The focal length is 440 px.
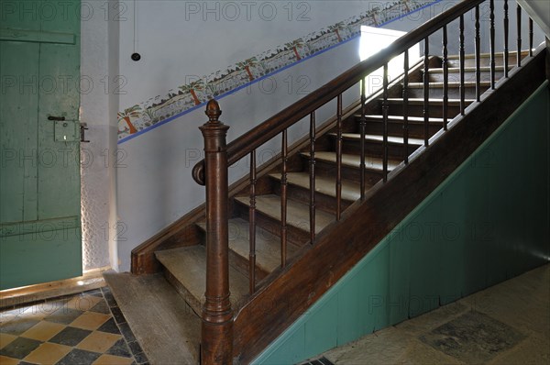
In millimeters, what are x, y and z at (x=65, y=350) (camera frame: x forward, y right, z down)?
(2168, -1025, 823)

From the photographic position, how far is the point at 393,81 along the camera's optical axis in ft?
12.0

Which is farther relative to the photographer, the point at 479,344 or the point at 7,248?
the point at 7,248

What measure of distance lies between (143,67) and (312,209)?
161 centimetres

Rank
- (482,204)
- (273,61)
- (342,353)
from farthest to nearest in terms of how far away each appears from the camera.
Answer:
(273,61), (482,204), (342,353)

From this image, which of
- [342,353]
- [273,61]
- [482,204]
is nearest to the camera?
[342,353]

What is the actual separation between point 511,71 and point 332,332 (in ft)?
6.45

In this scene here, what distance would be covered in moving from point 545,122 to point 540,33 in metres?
2.12

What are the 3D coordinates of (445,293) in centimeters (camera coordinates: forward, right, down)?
(262, 101, 65)

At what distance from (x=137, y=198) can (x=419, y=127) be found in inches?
76.7

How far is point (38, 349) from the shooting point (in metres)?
2.18

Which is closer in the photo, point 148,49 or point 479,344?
point 479,344

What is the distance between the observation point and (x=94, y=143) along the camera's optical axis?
3.08 meters

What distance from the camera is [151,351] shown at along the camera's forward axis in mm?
2043

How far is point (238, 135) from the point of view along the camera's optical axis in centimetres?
329

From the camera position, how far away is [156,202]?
304 centimetres

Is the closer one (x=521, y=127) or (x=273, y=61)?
(x=521, y=127)

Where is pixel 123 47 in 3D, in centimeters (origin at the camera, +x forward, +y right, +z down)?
(284, -97, -87)

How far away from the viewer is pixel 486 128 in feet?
8.59

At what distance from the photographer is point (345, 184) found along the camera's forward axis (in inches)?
109

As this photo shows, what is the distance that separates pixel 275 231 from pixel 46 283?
158cm

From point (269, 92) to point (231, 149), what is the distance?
169 centimetres

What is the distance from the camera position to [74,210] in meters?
2.99
